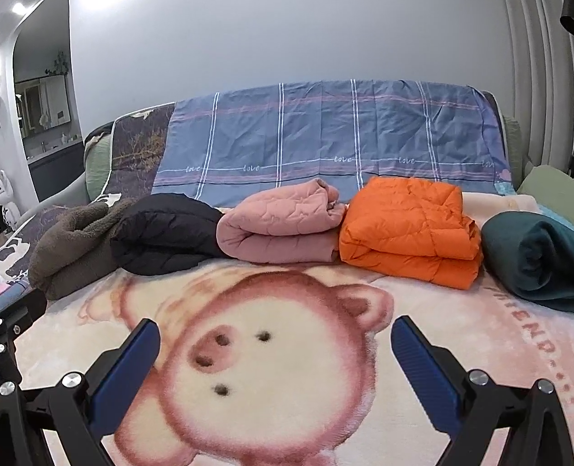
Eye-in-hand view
Guess how far the surface at [174, 20] is from the lens. Answer in a sentence.
Measured from the camera, the surface at [174, 20] is 1052 mm away.

Where along the depth axis is the surface at [303, 110], counting from the camera? Answer in a sentence.
The distance from the camera to the surface at [303, 110] is 1029 mm.

dist the surface at [405, 101] to the surface at [178, 145]? Answer in a sentence.
distance from the surface at [405, 101] to the surface at [178, 145] is roughly 957 mm

From this vantage point, how far off is the surface at [252, 137]? Answer in a sentence.
The camera's distance to the surface at [252, 137] comes out to 1061 mm.

What's the depth to the surface at [137, 116]? Answer in a sentence.
In this image, the depth of the surface at [137, 116] is roughly 1197 mm.

Tell me which of the surface at [405, 101] and the surface at [178, 145] is more distant from the lens. Answer in a sentence.
Between the surface at [405, 101] and the surface at [178, 145], the greater distance from the camera belongs to the surface at [178, 145].

Quick one: depth of the surface at [422, 28]? Answer in a sentence.
The estimated depth of the surface at [422, 28] from the camera is 884 mm.

